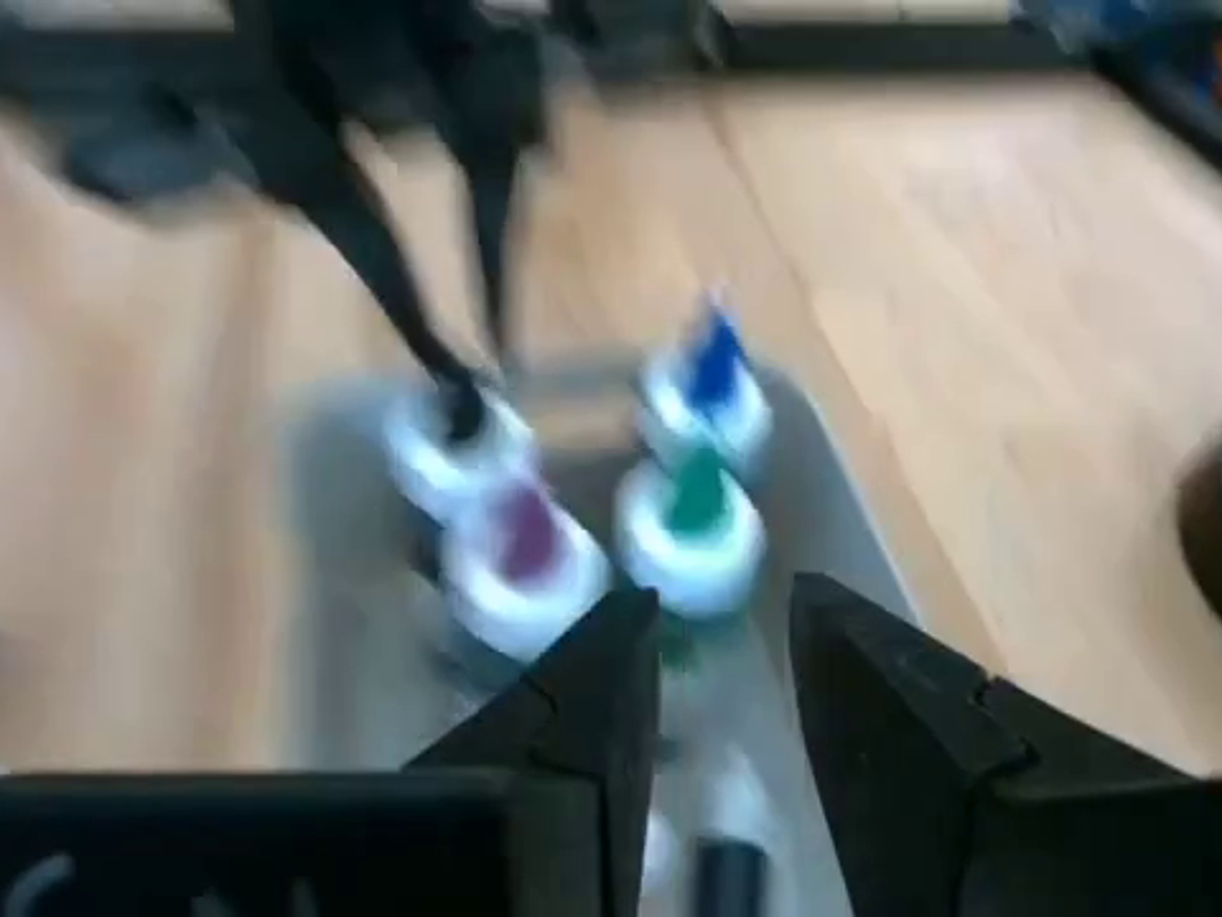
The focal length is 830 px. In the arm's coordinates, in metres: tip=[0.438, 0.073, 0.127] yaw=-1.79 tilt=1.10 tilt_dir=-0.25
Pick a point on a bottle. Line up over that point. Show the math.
Bottle: at (706, 406)
Spot straight below the gripper: (658, 895)
Gap right in the image ≈ 0.005 m
Gap up in the image ≈ 0.075 m
Image right, in the arm's axes = (cos(yaw), sin(yaw)) = (cos(-1.79), sin(-1.79)) = (-0.217, -0.976)
Image up, in the arm's axes = (-sin(yaw), cos(yaw)) = (0.976, -0.217)
Move = gap right × image right + gap up × image up = 0.005 × (-0.217, -0.976) + 0.075 × (0.976, -0.217) = (0.072, -0.021) m
Goal = tip + move = (0.438, 0.073) + (0.072, -0.021) = (0.510, 0.052) m
Distance to move = √(0.072² + (-0.021)²) = 0.075 m
Lined up to begin with (within 0.02 m)? 0.075 ≥ 0.02, so no
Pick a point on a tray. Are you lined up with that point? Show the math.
Tray: at (378, 701)
Spot straight below the gripper: (658, 895)
Gap right in the image ≈ -0.080 m
Gap up in the image ≈ 0.048 m
Image right, in the arm's axes = (cos(yaw), sin(yaw)) = (cos(-1.79), sin(-1.79)) = (-0.217, -0.976)
Image up, in the arm's axes = (-sin(yaw), cos(yaw)) = (0.976, -0.217)
Move = gap right × image right + gap up × image up = -0.080 × (-0.217, -0.976) + 0.048 × (0.976, -0.217) = (0.064, 0.068) m
Goal = tip + move = (0.438, 0.073) + (0.064, 0.068) = (0.502, 0.141) m
Distance to move = √(0.064² + 0.068²) = 0.093 m
Lined up (within 0.02 m)? 0.093 ≥ 0.02, so no
